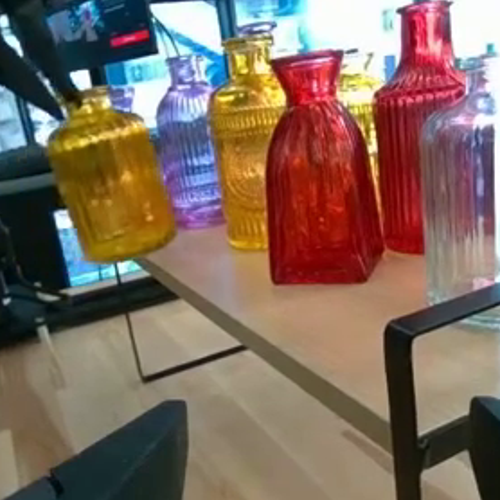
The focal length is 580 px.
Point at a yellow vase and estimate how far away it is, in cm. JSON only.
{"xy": [103, 153], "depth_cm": 32.6}
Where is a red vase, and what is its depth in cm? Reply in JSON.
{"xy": [326, 247], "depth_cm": 29.4}
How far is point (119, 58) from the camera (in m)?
1.153
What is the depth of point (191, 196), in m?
0.460
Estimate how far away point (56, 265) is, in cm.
110.0
